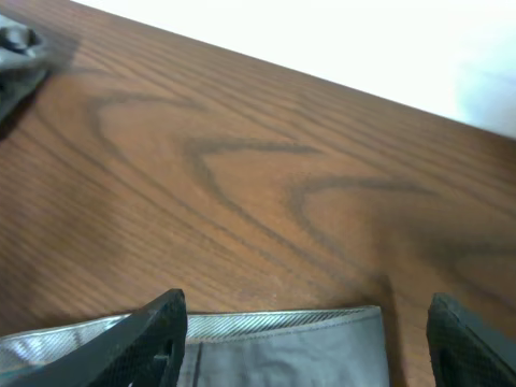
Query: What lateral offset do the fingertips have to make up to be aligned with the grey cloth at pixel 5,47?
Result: left: 25 centimetres
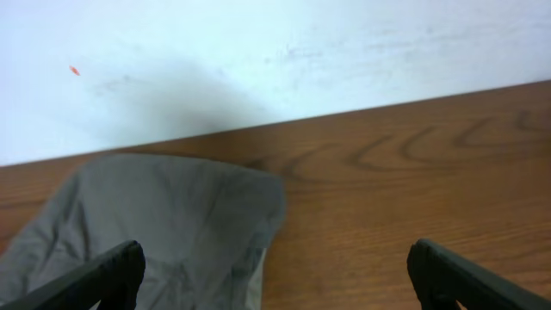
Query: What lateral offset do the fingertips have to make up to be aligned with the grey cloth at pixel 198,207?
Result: left: 10 centimetres
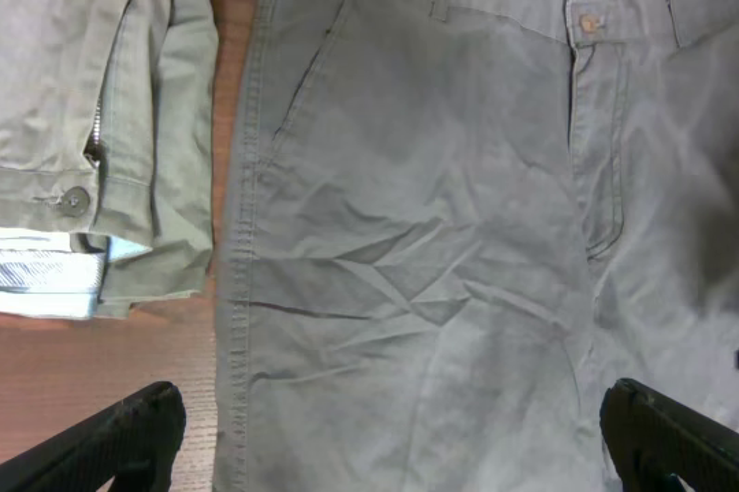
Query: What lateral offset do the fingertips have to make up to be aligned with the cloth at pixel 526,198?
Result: right: 10 centimetres
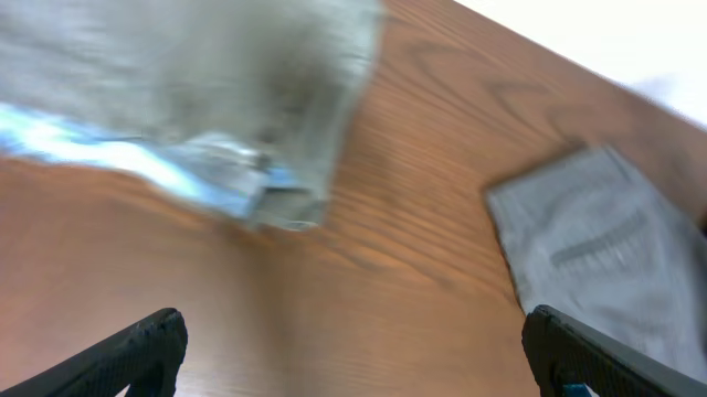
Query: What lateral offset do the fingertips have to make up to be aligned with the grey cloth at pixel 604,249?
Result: right: 27 centimetres
